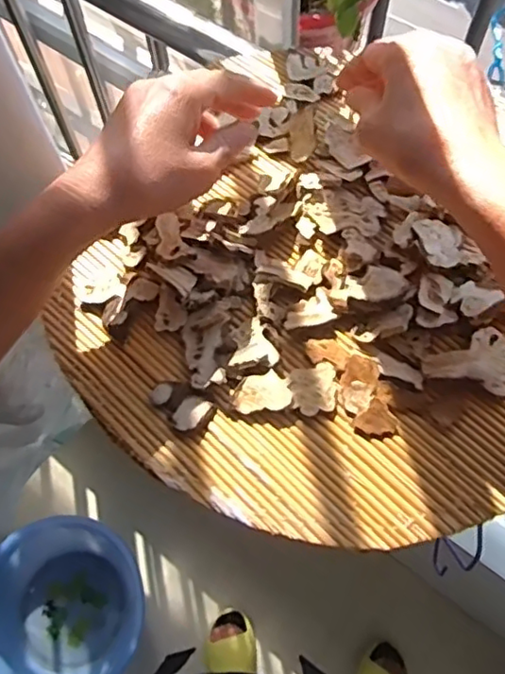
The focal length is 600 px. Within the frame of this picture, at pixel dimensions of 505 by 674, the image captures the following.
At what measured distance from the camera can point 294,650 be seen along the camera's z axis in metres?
1.401

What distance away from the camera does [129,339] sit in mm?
372

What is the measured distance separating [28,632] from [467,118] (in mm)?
1506

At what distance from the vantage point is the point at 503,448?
339 mm

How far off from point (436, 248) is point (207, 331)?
0.153 metres

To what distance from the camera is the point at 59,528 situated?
144.6cm

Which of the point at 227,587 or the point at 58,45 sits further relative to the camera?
the point at 227,587

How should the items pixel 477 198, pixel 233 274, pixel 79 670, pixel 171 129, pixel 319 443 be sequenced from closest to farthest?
1. pixel 477 198
2. pixel 171 129
3. pixel 319 443
4. pixel 233 274
5. pixel 79 670

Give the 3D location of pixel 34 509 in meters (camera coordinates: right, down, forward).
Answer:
(-0.547, 0.431, 1.526)

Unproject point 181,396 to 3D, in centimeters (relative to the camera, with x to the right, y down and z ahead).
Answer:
(-4.1, 3.4, 34.9)

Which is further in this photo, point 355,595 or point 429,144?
point 355,595

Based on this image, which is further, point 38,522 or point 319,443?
point 38,522

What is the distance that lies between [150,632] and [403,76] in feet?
4.676

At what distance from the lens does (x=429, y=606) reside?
1763 millimetres

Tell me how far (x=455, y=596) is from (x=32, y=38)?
1.675 metres

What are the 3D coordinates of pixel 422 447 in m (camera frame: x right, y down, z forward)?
(0.094, 0.061, 0.340)

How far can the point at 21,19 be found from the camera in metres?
0.748

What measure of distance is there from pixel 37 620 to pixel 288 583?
59.2 cm

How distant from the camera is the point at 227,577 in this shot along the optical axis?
4.922 ft

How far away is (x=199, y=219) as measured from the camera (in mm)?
406

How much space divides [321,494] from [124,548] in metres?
1.247

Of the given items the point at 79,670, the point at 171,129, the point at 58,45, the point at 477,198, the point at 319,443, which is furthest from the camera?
the point at 79,670

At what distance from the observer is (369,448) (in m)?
0.340
